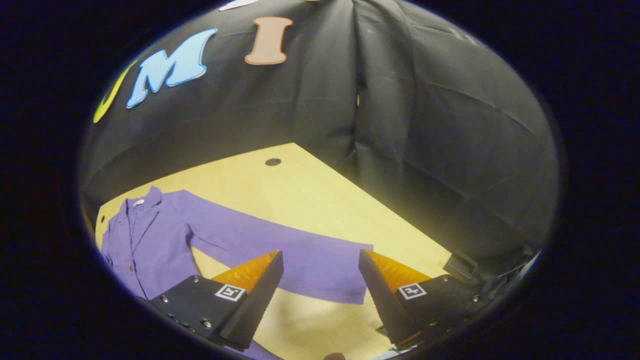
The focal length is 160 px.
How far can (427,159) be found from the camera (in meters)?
0.479

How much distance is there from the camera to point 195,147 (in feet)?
1.417

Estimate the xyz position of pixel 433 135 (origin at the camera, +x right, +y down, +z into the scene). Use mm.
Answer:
(384, -186, 426)

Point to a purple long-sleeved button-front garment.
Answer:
(150, 240)

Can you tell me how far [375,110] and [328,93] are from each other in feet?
0.644

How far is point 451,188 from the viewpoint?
43.6 cm

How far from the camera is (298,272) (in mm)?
205

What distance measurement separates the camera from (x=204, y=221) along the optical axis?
0.264m

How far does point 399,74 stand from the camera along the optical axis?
390 millimetres

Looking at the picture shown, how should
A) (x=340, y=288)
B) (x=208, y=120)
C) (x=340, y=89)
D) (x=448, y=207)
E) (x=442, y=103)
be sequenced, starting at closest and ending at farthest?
(x=340, y=288), (x=442, y=103), (x=208, y=120), (x=448, y=207), (x=340, y=89)

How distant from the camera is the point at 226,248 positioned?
22.4 cm

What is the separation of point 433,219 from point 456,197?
0.507ft

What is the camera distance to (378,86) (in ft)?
1.544

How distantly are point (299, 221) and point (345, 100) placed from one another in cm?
55.3

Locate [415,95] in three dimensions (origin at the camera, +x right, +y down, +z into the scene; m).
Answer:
(0.326, -0.345, 0.400)

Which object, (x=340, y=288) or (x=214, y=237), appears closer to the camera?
(x=340, y=288)

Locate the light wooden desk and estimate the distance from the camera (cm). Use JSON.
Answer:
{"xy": [310, 200], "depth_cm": 34.9}

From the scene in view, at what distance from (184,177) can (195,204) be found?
20.8 centimetres

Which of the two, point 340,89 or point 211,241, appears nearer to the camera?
point 211,241
